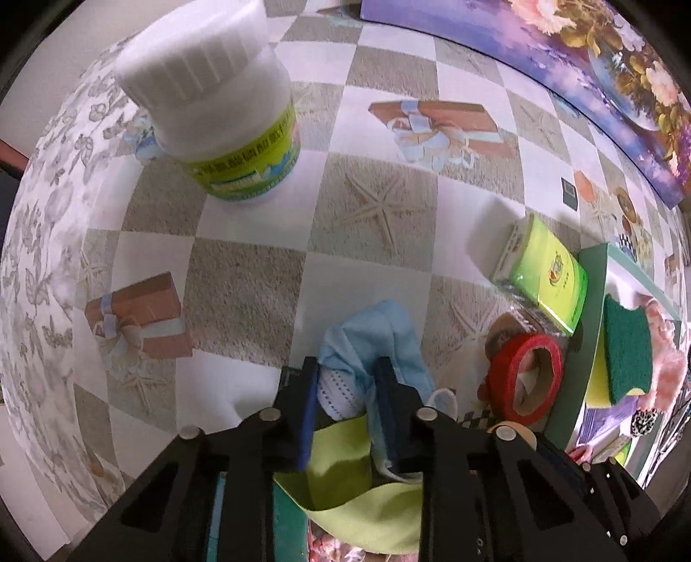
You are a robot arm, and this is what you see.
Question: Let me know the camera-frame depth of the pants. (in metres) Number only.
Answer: No pants visible.

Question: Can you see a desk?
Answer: Yes.

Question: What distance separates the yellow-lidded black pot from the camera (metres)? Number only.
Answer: Not in frame.

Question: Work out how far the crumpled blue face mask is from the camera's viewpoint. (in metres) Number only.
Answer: 0.12

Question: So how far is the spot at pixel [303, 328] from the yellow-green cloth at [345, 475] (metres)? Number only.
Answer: 0.08

